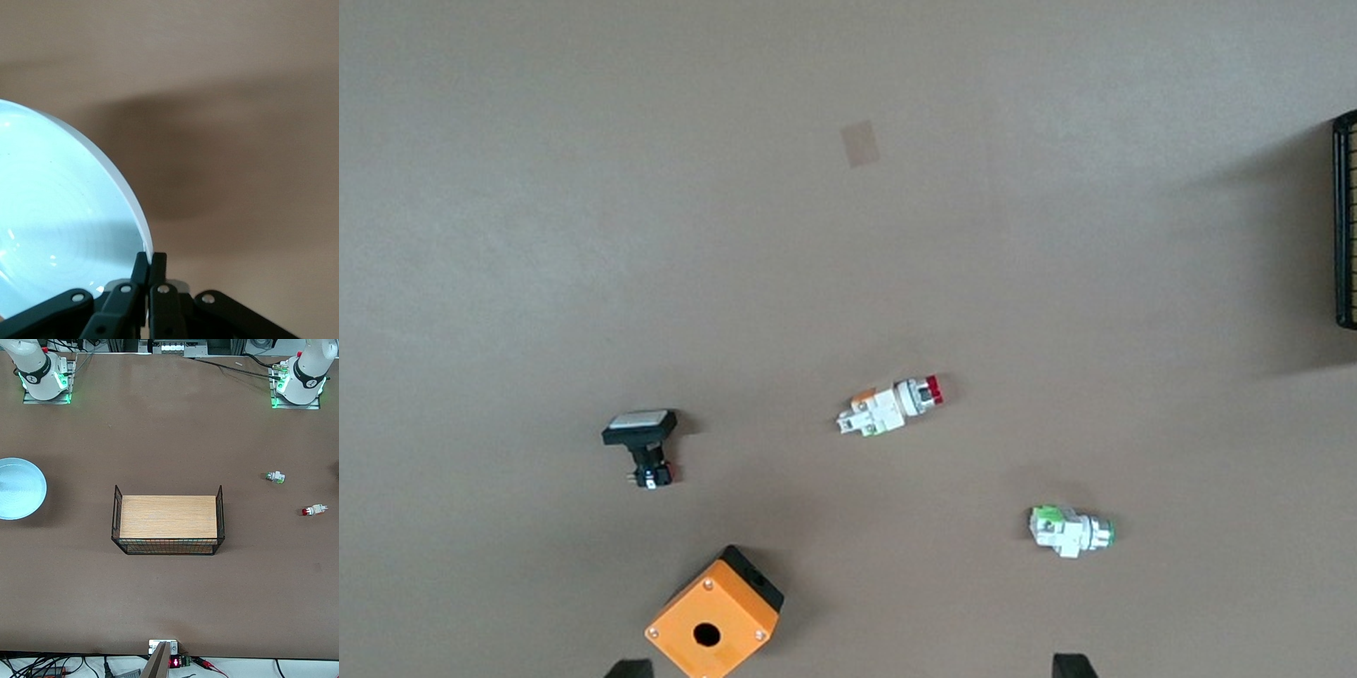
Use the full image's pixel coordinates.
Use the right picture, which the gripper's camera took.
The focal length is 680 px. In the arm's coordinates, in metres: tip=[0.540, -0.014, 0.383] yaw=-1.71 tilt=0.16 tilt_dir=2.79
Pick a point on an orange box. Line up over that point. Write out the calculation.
Orange box: pixel (712, 621)
Where the gripper would land: (903, 381)
Offset right in the picture: about -0.153 m
Offset up in the picture: about -0.185 m
Picture right, in the arm's axes = (cos(yaw), sin(yaw)) = (cos(-1.71), sin(-1.71)) = (-0.139, -0.990)
Picture up, in the arm's axes = (-sin(yaw), cos(yaw)) = (0.990, -0.139)
Move = offset right * picture right + offset up * picture up = -0.153 * (-0.139, -0.990) + (-0.185) * (0.990, -0.139) = (-0.162, 0.177) m
New position = tip + move = (0.540, -0.014) + (-0.162, 0.177) = (0.378, 0.163) m
Length of the move = sqrt((-0.162)^2 + 0.177^2) = 0.240 m
Lined up to begin with (within 0.02 m)? 0.240 >= 0.02, so no
